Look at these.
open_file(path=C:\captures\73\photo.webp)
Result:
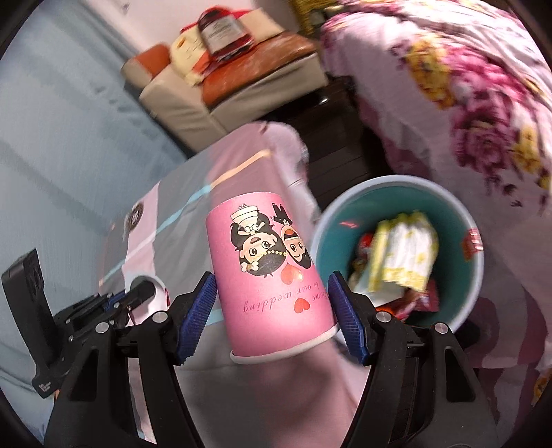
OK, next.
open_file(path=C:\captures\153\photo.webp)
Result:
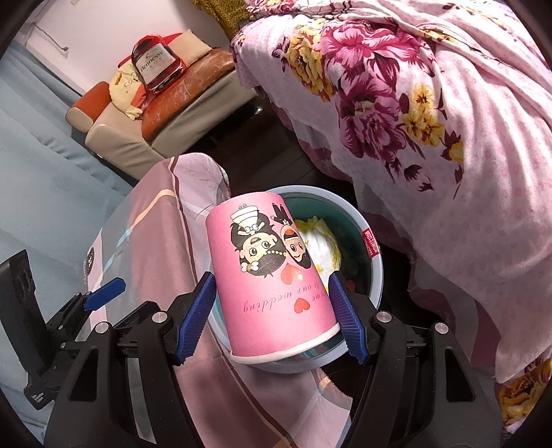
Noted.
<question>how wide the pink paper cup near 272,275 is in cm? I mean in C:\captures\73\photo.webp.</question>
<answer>Probably around 5.1 cm.</answer>
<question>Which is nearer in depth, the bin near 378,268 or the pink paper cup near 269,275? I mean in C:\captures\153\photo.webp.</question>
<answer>Pretty sure it's the pink paper cup.</answer>
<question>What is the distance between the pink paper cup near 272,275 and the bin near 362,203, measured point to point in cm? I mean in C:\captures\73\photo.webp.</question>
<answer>Looks like 25.0 cm.</answer>
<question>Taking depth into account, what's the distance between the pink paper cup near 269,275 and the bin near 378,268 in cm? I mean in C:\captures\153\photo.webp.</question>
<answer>Around 14.9 cm.</answer>
